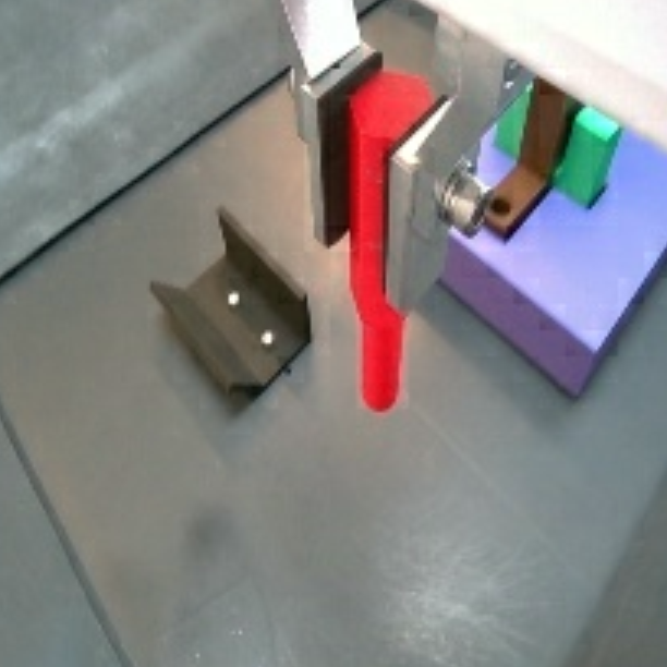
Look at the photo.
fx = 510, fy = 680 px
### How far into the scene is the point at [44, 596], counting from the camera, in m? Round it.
about 0.35 metres

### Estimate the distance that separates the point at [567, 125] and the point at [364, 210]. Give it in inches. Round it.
about 14 inches

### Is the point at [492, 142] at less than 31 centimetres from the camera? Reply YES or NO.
NO

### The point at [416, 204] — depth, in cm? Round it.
about 12 centimetres

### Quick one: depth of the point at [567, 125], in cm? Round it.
about 42 centimetres

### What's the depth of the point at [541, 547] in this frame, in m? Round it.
about 0.36 metres

